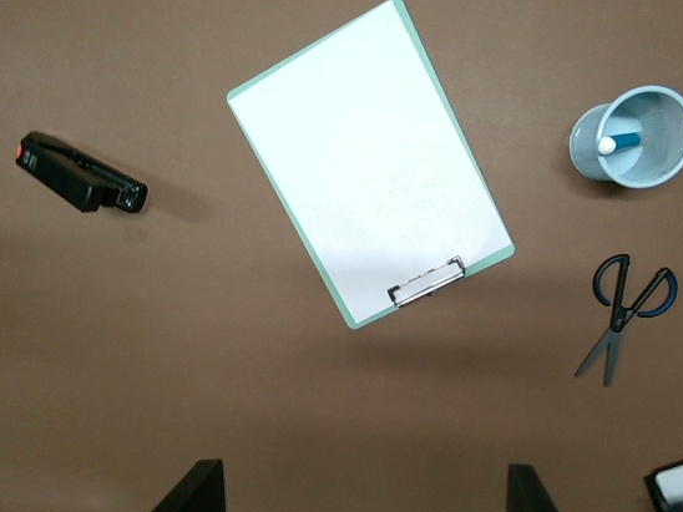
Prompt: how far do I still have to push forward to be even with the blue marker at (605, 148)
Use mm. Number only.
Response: 280

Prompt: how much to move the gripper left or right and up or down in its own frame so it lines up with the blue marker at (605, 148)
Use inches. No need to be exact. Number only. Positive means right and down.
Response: +8, -6

